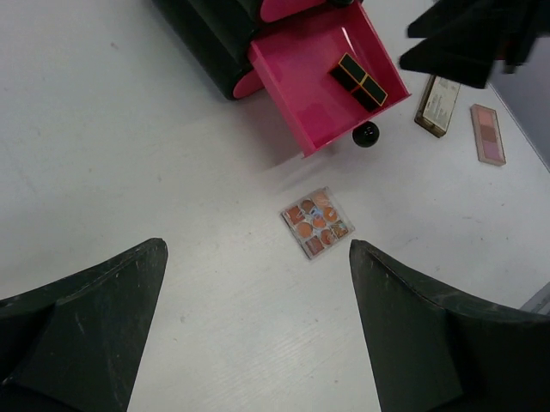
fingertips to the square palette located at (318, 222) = 0.264 m
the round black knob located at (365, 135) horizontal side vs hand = right
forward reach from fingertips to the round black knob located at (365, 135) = 0.225 m
